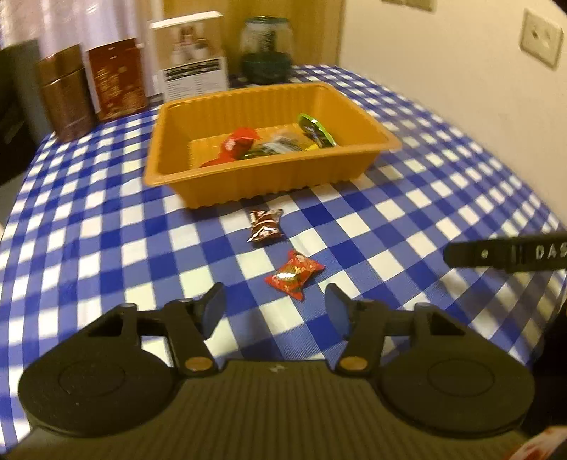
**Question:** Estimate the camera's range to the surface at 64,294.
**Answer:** 0.194 meters

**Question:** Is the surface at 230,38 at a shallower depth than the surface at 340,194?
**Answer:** no

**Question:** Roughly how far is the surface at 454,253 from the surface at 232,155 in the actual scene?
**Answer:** 0.264 meters

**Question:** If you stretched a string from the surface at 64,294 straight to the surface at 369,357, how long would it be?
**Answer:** 0.273 meters

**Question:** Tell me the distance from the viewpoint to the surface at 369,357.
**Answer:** 0.062 meters

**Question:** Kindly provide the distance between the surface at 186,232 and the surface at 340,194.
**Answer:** 0.175 meters

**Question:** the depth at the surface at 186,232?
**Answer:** 0.259 meters

